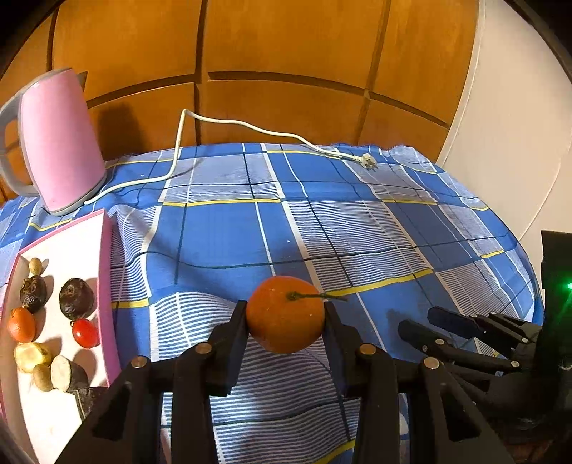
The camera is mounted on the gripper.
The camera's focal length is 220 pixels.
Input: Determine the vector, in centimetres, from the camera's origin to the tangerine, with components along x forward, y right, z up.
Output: (9.5, 0.1, -2.9)
